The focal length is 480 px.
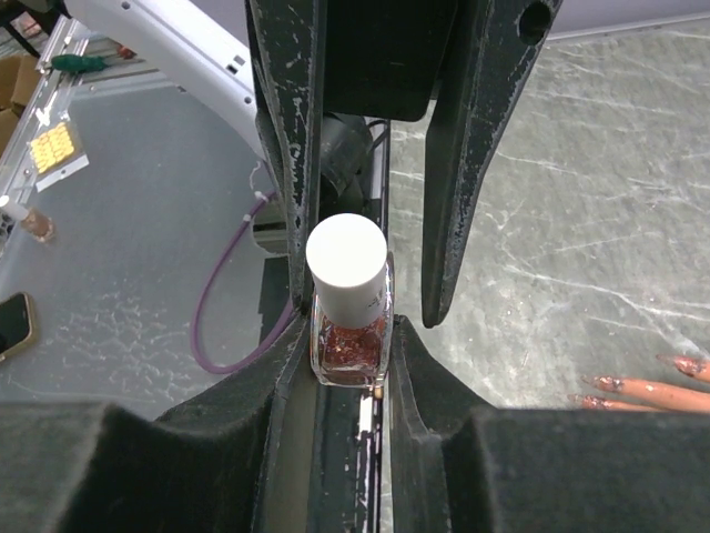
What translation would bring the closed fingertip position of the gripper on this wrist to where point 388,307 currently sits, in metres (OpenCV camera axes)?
(0.008, -0.008, -0.032)

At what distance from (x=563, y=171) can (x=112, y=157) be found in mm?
591

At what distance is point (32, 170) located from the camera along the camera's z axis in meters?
0.712

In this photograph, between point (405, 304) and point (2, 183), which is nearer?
point (405, 304)

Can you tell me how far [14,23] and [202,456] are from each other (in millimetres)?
1870

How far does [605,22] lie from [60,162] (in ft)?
2.552

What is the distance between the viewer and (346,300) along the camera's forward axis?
9.6cm

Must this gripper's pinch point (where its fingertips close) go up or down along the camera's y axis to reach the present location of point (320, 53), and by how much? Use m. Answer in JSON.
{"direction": "up", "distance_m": 0.070}

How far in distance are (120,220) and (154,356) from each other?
8.10 inches

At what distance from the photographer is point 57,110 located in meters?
0.767

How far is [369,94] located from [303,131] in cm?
5.3

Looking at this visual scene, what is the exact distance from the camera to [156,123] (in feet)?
2.274

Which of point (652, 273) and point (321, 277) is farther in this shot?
point (652, 273)

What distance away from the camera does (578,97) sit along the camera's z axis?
21.47 inches

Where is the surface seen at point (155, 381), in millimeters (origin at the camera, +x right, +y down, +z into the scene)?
(-204, 117, 500)

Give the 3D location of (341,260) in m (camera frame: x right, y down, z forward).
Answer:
(-0.003, -0.001, 0.092)

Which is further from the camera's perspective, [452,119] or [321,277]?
[452,119]

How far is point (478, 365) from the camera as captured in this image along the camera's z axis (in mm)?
433

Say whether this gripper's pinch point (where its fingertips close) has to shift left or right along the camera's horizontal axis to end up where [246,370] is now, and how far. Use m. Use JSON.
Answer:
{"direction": "left", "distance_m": 0.022}

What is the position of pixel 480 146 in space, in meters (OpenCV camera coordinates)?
(0.033, -0.032, 0.125)

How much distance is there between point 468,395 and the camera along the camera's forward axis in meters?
0.084

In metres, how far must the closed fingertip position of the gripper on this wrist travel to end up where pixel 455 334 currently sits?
0.319

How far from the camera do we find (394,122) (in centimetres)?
59.3

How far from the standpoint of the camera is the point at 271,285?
518mm

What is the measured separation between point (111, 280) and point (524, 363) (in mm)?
469

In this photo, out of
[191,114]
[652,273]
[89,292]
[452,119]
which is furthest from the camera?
[191,114]

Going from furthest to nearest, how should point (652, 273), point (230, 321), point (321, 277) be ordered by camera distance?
point (230, 321), point (652, 273), point (321, 277)
